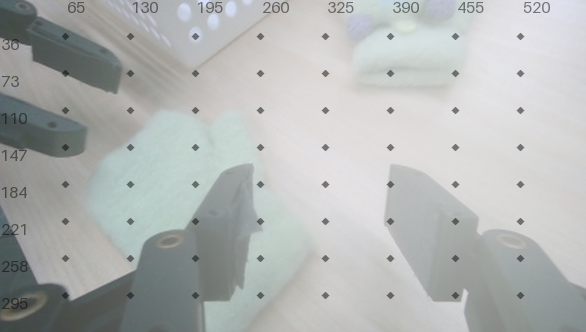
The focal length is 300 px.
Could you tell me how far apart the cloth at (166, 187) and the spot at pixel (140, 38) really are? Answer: 164 mm
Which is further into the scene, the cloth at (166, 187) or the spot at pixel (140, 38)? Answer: The spot at pixel (140, 38)
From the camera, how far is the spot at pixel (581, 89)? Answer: 147 mm
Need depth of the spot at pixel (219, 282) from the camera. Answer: 70 mm
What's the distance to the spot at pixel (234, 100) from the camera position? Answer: 186 mm
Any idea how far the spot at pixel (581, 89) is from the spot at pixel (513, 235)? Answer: 132 mm
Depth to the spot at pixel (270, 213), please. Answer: 136 mm
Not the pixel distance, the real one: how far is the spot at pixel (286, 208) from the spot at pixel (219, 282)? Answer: 72 mm
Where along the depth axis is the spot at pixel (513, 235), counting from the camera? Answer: 68 mm
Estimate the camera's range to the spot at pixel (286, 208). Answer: 140 mm
